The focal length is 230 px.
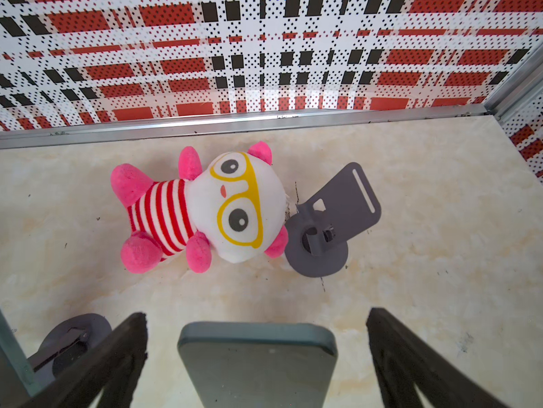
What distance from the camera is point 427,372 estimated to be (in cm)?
6.7

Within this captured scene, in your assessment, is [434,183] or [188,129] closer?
[434,183]

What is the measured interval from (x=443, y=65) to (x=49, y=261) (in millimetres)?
640

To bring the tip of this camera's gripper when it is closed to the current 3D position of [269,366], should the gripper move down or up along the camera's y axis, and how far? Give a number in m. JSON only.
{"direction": "down", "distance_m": 0.020}

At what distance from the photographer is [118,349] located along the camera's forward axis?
0.07 metres

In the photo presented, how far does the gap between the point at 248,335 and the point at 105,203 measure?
32.2 cm

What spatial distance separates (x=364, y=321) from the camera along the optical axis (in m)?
0.27

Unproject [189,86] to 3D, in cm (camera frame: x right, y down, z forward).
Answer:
(-14.2, -18.9, 38.1)

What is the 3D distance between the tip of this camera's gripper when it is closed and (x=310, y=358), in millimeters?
27

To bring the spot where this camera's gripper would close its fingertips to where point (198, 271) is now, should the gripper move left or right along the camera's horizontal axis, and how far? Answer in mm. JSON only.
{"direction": "left", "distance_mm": 70}

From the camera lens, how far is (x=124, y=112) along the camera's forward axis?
40.2cm

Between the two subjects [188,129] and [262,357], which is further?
[188,129]

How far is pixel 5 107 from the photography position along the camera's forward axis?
1.182 ft

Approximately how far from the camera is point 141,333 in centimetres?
8.9

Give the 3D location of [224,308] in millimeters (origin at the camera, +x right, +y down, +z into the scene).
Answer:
(-56, 113, 265)

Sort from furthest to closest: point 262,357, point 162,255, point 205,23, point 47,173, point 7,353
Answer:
point 47,173 → point 205,23 → point 162,255 → point 7,353 → point 262,357

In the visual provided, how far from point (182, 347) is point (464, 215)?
0.38 m

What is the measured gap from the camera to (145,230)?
24.1cm

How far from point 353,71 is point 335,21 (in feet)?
0.29

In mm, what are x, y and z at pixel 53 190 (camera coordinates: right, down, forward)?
(-325, -18, 319)

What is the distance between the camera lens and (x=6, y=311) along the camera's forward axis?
25.2 cm

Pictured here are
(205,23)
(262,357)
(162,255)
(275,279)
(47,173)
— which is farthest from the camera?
(47,173)

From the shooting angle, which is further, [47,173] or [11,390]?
[47,173]

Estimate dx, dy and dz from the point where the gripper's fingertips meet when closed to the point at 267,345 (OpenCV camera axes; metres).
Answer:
(0.005, 0.007, 0.001)

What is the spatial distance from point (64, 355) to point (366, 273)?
34.7cm

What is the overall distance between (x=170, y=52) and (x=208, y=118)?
114mm

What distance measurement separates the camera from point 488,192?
34.5cm
